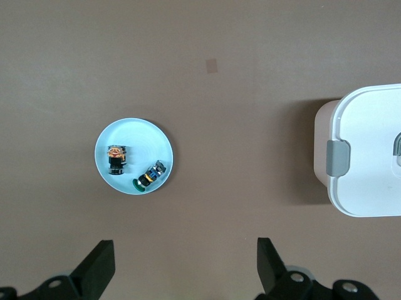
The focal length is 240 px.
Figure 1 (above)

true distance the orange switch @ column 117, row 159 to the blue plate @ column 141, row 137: 76 mm
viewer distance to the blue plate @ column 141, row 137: 576 mm
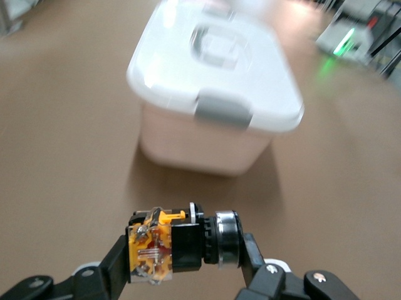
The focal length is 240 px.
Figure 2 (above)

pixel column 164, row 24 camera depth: 394 mm
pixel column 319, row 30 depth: 1186 mm
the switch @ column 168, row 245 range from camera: 139 mm
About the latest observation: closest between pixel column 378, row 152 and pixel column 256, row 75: pixel column 256, row 75
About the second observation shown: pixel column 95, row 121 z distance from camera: 424 mm
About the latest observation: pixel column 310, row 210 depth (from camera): 412 mm
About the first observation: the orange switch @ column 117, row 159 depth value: 563 mm
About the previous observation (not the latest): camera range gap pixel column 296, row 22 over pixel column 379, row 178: 90 mm
